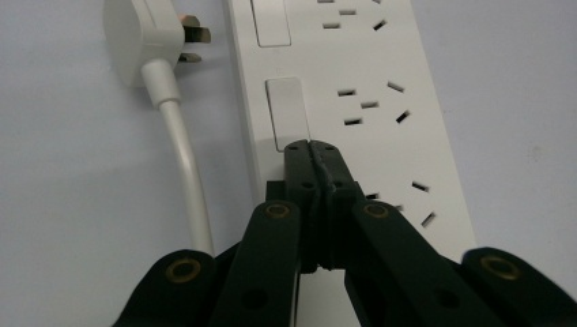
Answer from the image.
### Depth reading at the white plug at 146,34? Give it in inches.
4.0

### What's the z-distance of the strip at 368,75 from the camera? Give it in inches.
5.0

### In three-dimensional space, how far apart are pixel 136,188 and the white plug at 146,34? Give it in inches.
2.4

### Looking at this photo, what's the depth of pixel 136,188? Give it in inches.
4.9

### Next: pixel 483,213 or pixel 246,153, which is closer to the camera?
pixel 246,153

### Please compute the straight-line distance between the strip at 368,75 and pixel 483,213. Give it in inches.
3.8

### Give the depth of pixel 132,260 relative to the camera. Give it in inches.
4.7

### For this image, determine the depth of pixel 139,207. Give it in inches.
4.9

